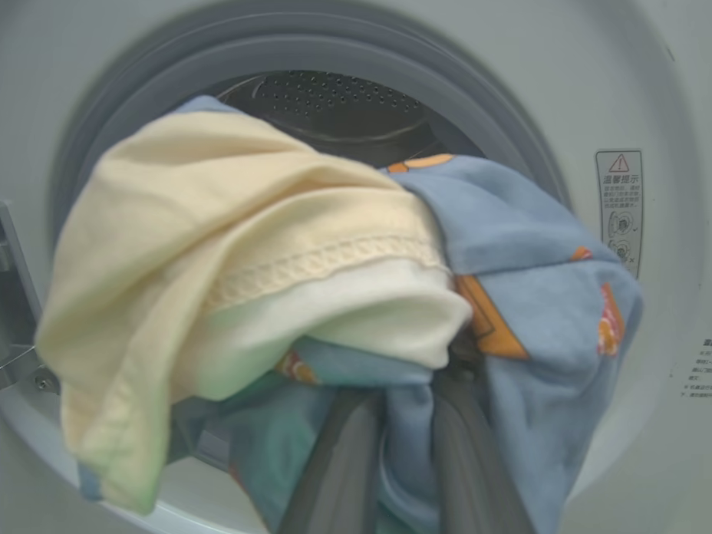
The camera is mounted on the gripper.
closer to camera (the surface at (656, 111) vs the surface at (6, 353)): The surface at (656, 111)
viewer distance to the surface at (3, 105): 0.22 m
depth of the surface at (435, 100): 0.19 m
